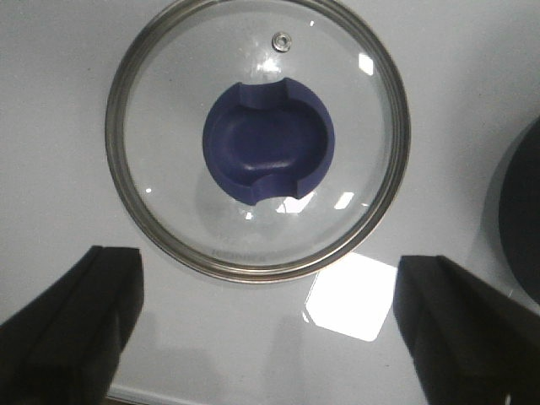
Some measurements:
depth of point (338, 248) (cm):
26
depth of point (375, 326) (cm):
27
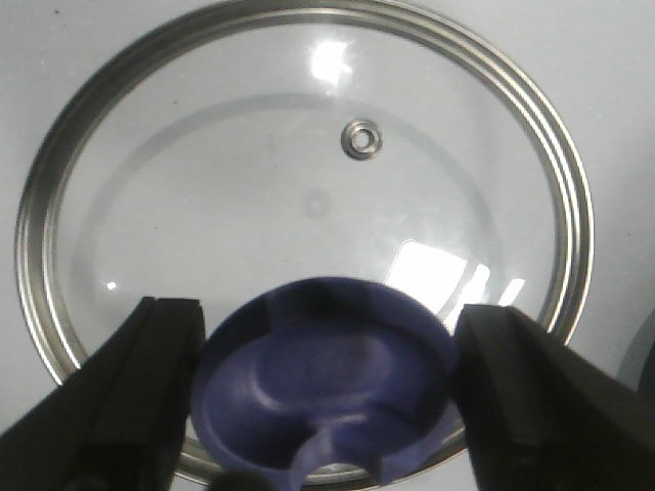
depth of point (592, 133) (cm):
19
depth of point (400, 385) (cm):
10
